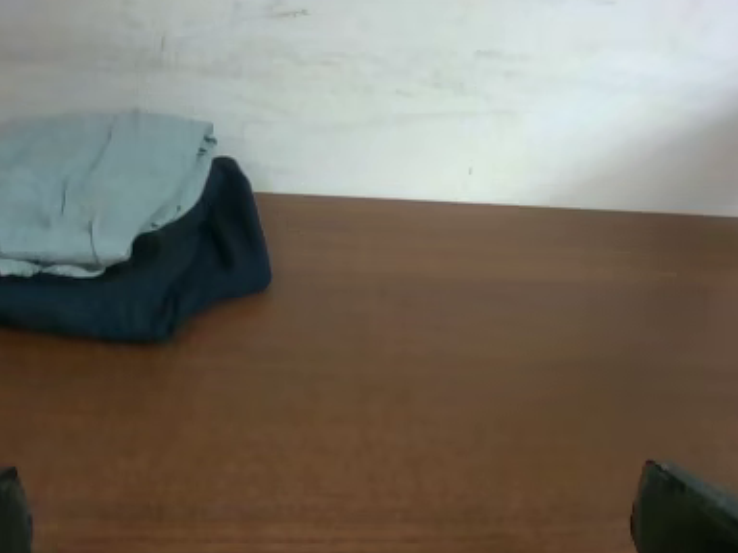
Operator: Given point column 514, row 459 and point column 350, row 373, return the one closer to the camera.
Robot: point column 514, row 459
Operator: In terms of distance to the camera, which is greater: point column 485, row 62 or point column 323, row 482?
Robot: point column 485, row 62
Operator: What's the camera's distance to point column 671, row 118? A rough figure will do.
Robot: approximately 604 millimeters
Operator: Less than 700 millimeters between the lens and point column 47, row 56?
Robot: yep
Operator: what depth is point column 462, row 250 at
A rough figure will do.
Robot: approximately 548 millimeters
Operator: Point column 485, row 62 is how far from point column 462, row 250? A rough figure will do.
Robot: approximately 174 millimeters
